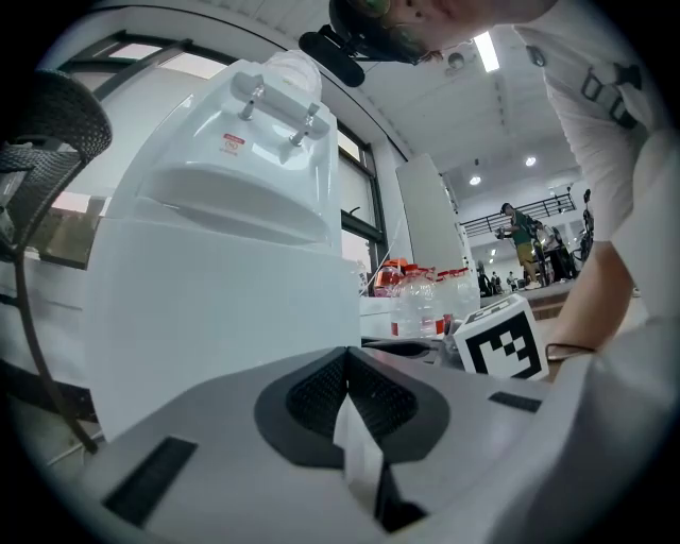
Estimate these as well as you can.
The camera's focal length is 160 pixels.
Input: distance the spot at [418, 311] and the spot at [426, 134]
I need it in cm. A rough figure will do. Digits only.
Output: 294
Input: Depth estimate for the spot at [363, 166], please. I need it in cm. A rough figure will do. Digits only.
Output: 167
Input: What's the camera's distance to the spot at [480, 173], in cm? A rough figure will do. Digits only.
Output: 470
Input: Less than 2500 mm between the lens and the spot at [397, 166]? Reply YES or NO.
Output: YES
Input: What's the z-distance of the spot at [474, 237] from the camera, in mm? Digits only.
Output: 7018
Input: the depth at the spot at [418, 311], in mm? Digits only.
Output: 659
